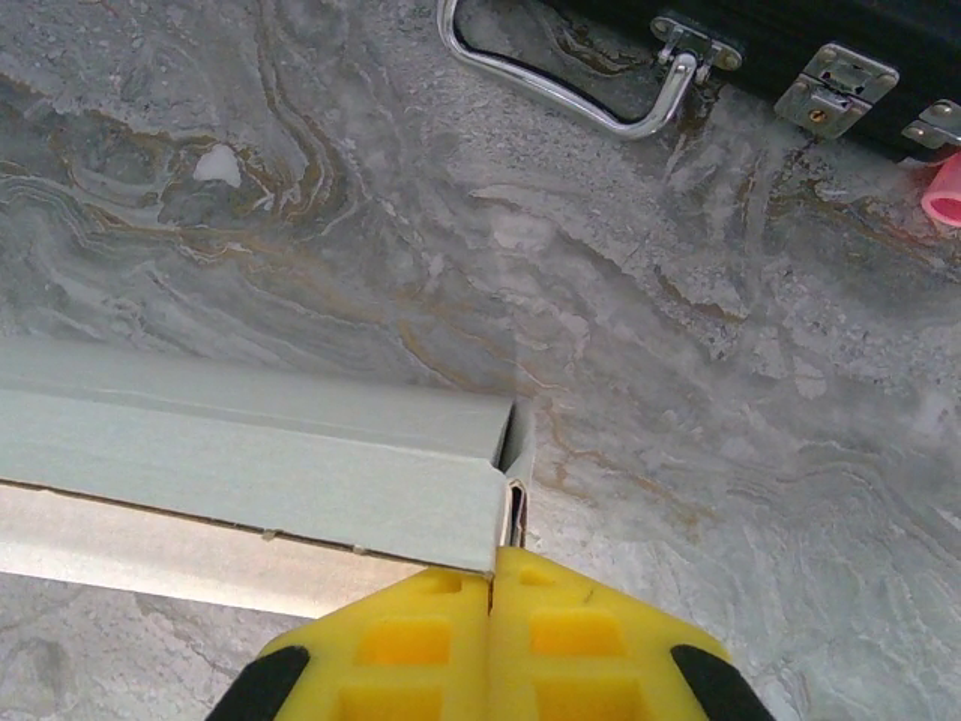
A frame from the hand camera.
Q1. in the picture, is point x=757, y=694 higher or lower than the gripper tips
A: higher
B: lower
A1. B

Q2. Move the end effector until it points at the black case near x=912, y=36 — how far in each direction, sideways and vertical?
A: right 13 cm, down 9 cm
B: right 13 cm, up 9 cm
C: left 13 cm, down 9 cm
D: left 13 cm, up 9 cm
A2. B

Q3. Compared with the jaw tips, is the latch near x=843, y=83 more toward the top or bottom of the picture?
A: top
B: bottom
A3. A

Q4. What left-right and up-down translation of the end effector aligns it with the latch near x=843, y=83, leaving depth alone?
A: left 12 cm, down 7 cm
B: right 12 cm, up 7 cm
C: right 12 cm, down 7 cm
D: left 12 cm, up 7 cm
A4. B

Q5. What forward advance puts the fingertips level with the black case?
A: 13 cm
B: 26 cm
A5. A

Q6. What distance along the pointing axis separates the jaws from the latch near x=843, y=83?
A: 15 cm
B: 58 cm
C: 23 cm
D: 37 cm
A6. A

